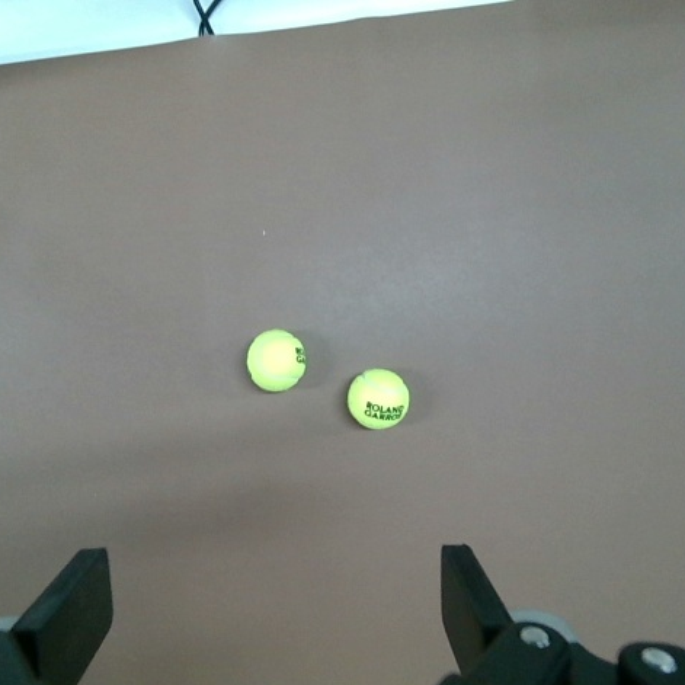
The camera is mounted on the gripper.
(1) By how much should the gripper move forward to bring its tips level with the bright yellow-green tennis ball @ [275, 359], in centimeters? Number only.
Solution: 44.7
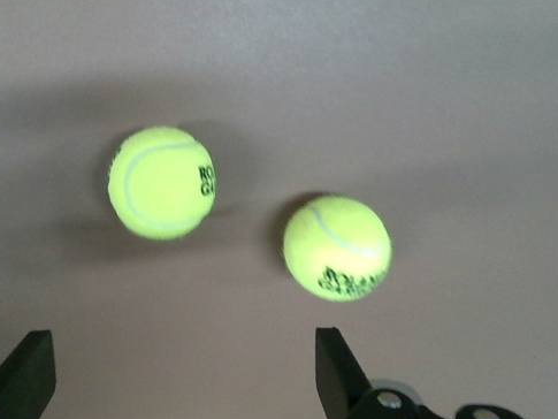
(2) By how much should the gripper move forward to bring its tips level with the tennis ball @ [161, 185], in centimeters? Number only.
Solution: 9.0
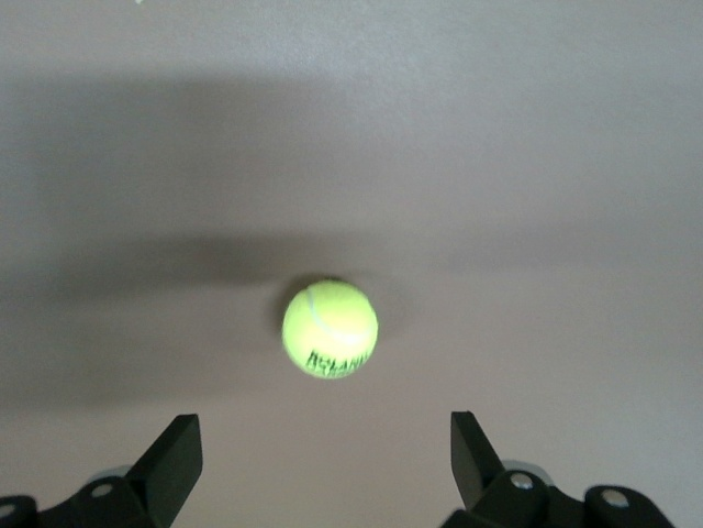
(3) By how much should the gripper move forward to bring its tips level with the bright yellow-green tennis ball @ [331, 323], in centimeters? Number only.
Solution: 11.6
